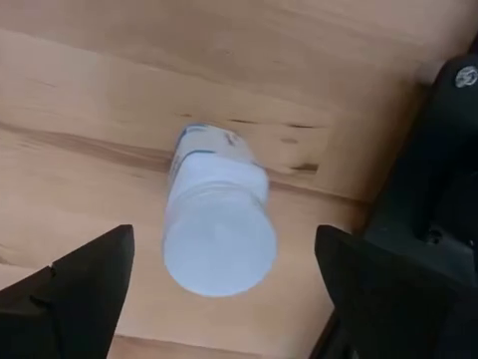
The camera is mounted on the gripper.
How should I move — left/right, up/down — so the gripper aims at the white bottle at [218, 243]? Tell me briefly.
Roughly 4 mm to the left and 1 mm down.
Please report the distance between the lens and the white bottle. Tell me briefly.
I'd estimate 107 mm.
